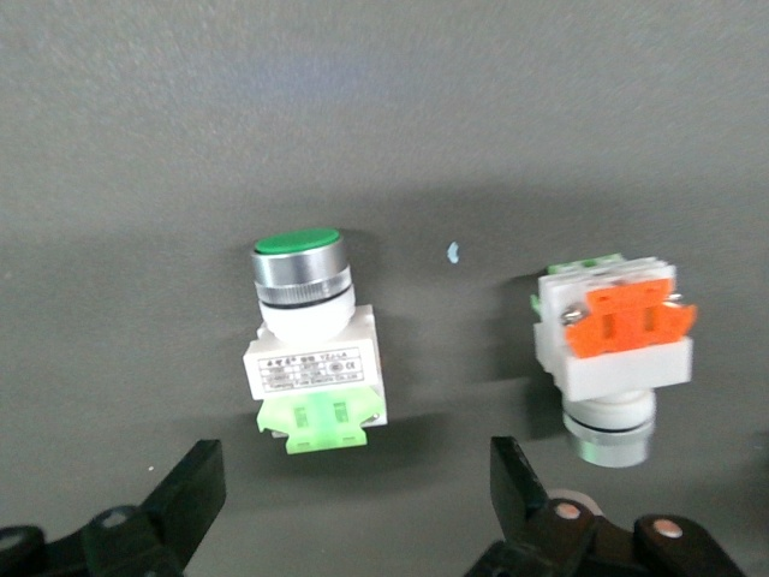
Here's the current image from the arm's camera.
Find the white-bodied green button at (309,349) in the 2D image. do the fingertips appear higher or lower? lower
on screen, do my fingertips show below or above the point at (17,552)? above
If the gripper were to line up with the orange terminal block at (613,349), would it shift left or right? right
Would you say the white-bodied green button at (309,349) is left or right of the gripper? left
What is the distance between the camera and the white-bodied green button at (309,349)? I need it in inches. 5.2
